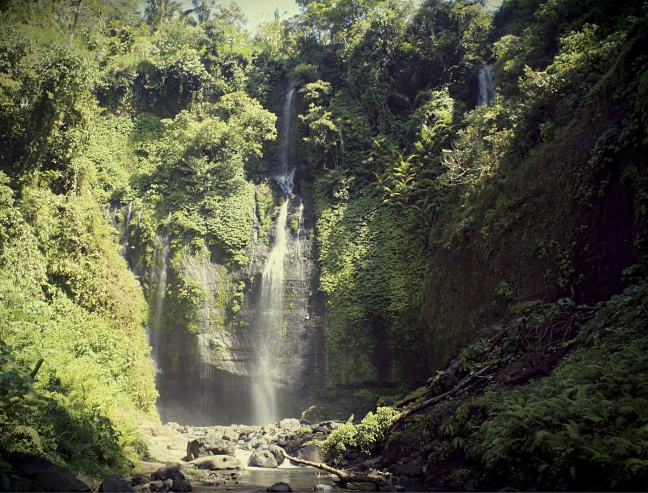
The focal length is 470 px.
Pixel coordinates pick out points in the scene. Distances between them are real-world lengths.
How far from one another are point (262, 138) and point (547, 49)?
13704mm

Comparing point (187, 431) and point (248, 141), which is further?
point (248, 141)

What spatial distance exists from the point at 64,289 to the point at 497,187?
542 inches

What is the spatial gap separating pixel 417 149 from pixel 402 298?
22.1 feet

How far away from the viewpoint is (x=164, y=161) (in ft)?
76.0

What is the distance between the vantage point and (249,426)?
16.4m

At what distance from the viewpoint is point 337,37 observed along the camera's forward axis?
2639cm

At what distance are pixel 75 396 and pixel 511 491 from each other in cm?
866

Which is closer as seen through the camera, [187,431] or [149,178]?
[187,431]

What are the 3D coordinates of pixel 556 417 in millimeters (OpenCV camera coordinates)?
(3266, 2404, 6586)

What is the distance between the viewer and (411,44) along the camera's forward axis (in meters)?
23.6

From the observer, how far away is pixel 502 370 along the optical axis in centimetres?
989

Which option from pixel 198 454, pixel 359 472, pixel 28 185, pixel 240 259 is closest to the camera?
pixel 359 472

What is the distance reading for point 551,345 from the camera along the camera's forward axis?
31.3ft

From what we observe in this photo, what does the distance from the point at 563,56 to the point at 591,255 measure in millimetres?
6810

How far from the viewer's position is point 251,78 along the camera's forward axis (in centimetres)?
2800

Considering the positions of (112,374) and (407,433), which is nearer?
(407,433)

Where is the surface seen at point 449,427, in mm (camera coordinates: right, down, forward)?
(2285, 3291, 8523)

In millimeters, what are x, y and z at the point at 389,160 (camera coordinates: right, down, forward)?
(2882, -3798, 20641)

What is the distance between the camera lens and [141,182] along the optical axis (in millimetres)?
22609

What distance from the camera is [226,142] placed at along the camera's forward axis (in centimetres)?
2283

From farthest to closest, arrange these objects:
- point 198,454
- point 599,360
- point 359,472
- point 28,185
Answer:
1. point 28,185
2. point 198,454
3. point 359,472
4. point 599,360

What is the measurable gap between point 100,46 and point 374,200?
1486 cm
